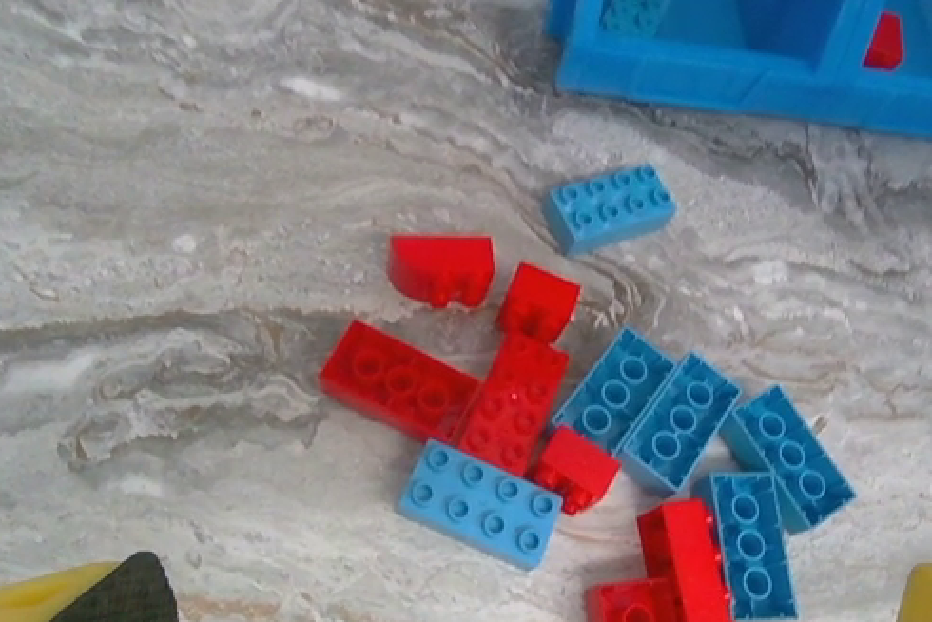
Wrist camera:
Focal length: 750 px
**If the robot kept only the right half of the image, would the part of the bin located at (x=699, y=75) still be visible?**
Yes

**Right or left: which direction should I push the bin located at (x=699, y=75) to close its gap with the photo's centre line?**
Left

